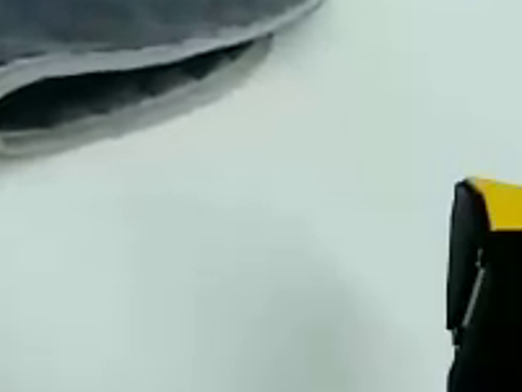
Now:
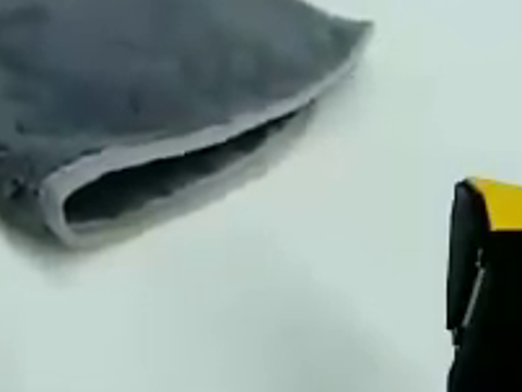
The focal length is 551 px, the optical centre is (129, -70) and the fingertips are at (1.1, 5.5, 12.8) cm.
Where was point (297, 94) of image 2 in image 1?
[254, 25]
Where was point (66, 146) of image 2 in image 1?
[3, 47]
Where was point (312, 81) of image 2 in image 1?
[272, 14]
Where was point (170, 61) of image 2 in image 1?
out of view
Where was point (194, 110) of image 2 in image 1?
[143, 26]
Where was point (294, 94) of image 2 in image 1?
[251, 25]
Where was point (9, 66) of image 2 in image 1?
out of view
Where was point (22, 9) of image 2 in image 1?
out of view
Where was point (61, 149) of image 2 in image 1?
out of view
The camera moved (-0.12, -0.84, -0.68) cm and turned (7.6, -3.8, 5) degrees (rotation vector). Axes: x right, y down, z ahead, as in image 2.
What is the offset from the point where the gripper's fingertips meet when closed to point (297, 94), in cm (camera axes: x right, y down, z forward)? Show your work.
In image 1: (254, 25)
Lens distortion: too large to triangulate
Depth by eye ≈ 19.1 cm
Right of the camera ≈ 6.2 cm
Down from the camera ≈ 6.1 cm
Offset = (right, down, depth) - fingertips = (6.2, 6.1, 19.1) - (1.1, 5.5, 12.8) = (5.1, 0.6, 6.3) cm
Between the fingers? no
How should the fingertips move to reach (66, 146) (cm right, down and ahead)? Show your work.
In image 1: (3, 47)
Lens distortion: too large to triangulate
Depth by eye ≈ 15.6 cm
Right of the camera ≈ -1.9 cm
Down from the camera ≈ 6.5 cm
Offset = (right, down, depth) - fingertips = (-1.9, 6.5, 15.6) - (1.1, 5.5, 12.8) = (-3.0, 1.0, 2.8) cm
Between the fingers? no
